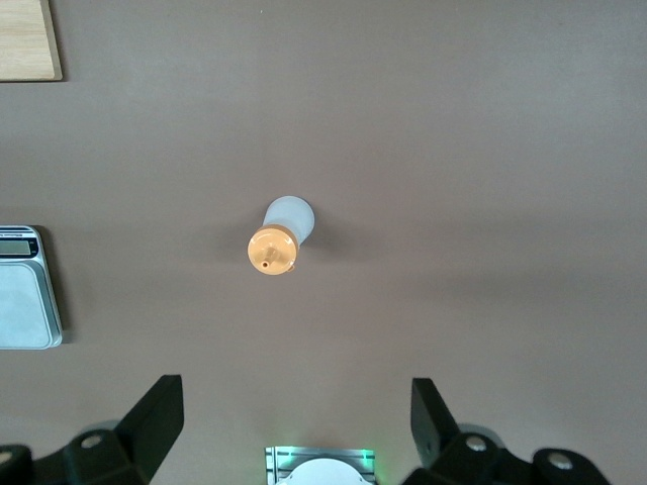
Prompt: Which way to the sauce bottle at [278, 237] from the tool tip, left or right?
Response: Left.

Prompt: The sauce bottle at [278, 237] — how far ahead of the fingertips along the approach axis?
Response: Approximately 25.7cm.

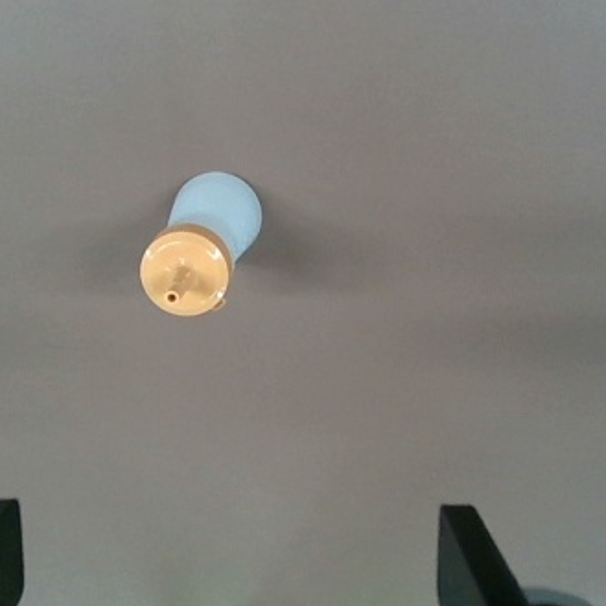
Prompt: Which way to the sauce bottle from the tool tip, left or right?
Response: Left.

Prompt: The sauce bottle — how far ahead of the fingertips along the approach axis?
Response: Approximately 25.7cm.

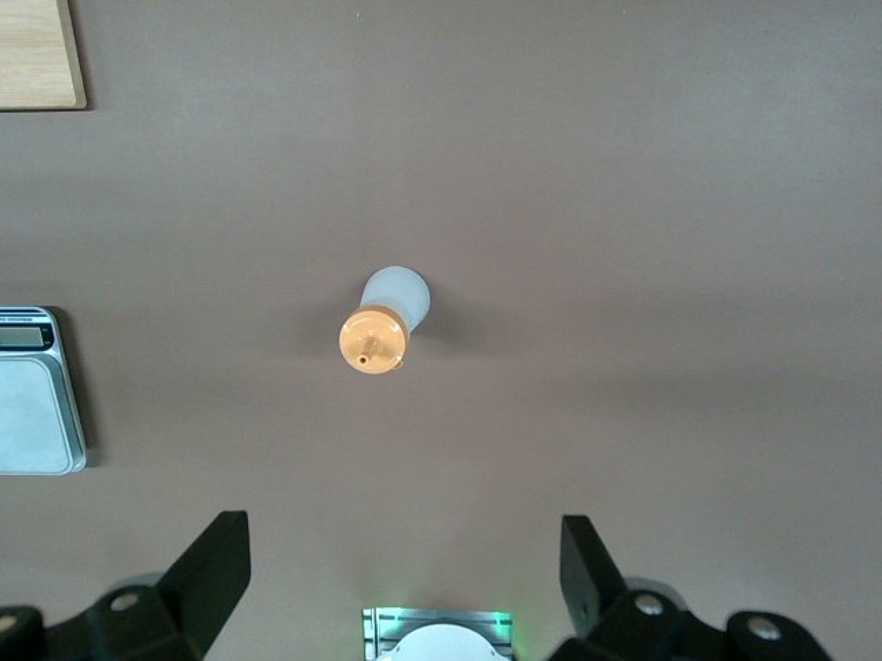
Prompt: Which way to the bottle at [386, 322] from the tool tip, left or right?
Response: Left.

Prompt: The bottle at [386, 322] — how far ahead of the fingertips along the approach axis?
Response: Approximately 25.7cm.

